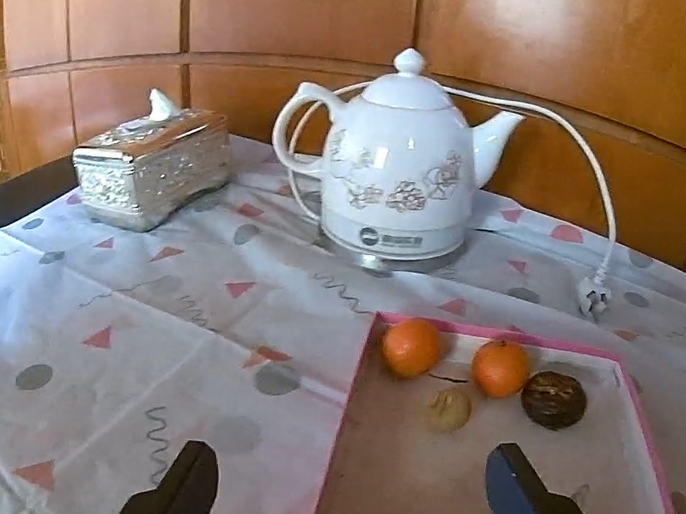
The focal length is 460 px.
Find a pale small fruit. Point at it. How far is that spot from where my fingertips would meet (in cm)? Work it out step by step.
Where the fingertips would meet: pixel (348, 442), depth: about 13.1 cm
Pale small fruit: pixel (449, 409), depth: about 27.0 cm
Forward = object depth - fingertip depth = 27.0 - 13.1 = 13.9 cm
Right of the fingertips: about 6.0 cm
Down from the fingertips: about 1.8 cm
Total distance = sqrt(forward^2 + right^2 + down^2) = sqrt(13.9^2 + 6.0^2 + 1.8^2) = 15.2 cm
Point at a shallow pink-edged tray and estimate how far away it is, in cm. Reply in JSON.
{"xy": [647, 457], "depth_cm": 22.9}
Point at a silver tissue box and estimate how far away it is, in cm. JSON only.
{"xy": [151, 171], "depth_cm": 44.3}
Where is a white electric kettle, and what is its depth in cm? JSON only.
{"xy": [400, 167], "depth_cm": 37.1}
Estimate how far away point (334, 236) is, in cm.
43.8
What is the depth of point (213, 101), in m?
0.638
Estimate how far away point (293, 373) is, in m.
0.307
